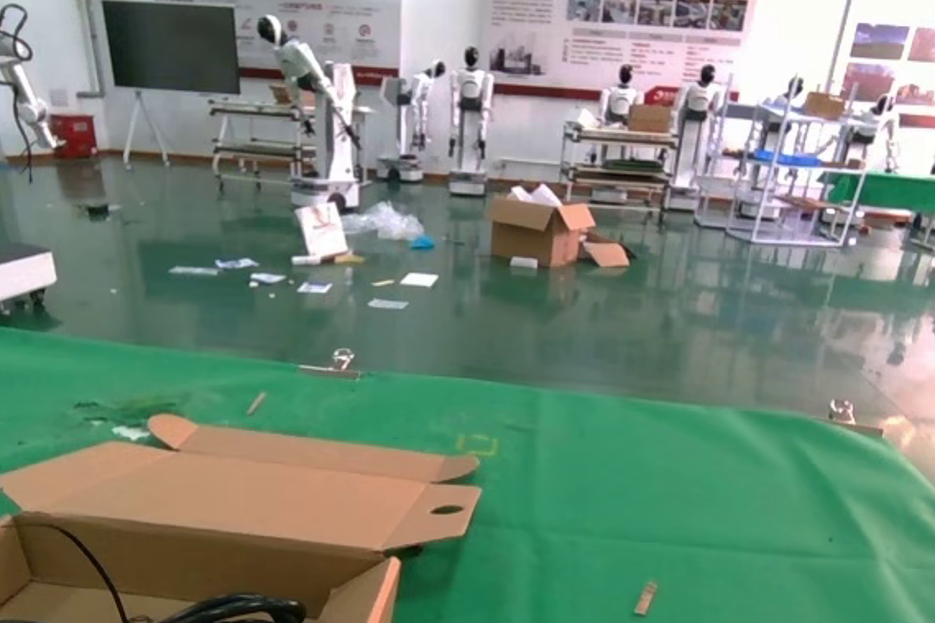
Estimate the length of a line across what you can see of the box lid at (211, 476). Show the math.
True size ≈ 32.2 cm
Edge pixels: (54, 458), (474, 507)
Size in pixels = √((474 - 54)² + (507 - 458)²) = 423 px
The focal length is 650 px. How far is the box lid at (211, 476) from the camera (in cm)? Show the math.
Depth = focal length · true size / size in pixels = 650 · 32.2 / 423 = 49.5 cm
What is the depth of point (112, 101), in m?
5.90
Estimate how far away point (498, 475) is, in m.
0.59
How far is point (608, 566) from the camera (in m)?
0.48
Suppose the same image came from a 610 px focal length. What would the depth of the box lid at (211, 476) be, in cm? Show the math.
Depth = focal length · true size / size in pixels = 610 · 32.2 / 423 = 46.4 cm
